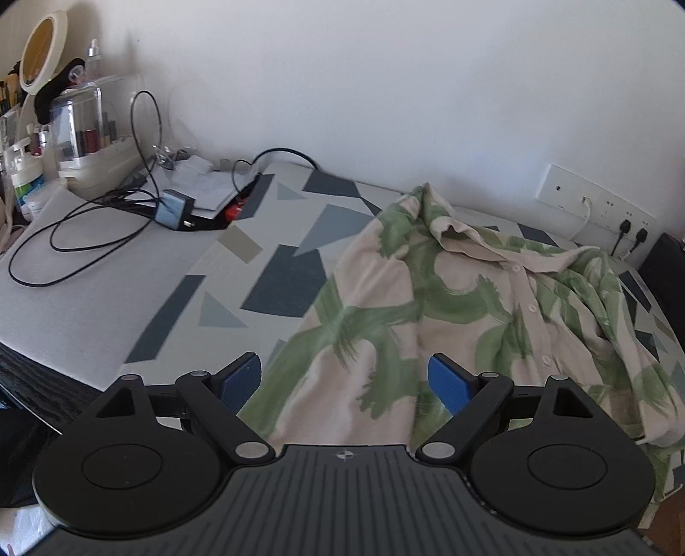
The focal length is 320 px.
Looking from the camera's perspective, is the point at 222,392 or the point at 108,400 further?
the point at 222,392

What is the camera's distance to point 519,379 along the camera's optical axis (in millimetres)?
319

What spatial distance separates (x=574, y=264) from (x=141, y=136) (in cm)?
97.6

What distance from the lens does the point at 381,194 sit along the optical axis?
0.619m

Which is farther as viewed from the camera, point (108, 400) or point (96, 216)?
point (96, 216)

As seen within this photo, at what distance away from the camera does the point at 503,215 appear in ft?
2.136

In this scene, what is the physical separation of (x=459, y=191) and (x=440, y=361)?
23.14 inches

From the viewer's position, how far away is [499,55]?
0.433 m

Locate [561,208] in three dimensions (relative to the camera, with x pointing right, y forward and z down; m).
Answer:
(0.511, 0.608, -0.172)

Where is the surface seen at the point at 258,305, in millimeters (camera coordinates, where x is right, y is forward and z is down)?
(-102, 367, 29)

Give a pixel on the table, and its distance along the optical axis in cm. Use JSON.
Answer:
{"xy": [266, 274], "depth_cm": 41.0}

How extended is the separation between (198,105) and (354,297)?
21.76 inches

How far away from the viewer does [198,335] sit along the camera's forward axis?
31.0cm

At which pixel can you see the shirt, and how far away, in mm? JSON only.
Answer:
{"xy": [450, 300], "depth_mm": 403}

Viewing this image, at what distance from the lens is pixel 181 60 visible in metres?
0.489

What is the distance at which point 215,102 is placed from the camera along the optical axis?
55.9 cm

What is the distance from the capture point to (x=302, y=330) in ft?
1.125

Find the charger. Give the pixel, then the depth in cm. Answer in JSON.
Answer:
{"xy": [174, 210], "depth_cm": 47.2}

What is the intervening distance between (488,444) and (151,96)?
81.7cm

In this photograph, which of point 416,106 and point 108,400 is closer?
point 108,400

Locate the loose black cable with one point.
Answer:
(86, 240)
